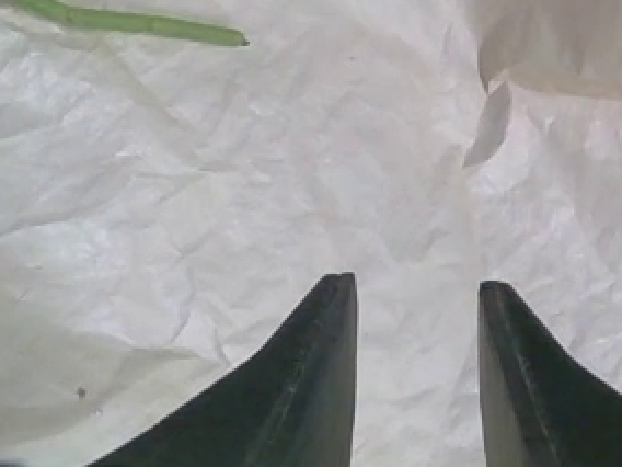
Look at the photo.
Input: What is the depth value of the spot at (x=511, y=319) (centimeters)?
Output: 12.2 cm
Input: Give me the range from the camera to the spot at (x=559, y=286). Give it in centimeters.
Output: 33.1 cm
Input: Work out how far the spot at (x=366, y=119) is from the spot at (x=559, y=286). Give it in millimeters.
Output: 96 mm
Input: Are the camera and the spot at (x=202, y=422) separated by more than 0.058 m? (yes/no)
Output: yes
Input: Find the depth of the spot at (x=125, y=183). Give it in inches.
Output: 10.0 in
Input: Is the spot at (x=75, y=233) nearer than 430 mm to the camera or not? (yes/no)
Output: yes
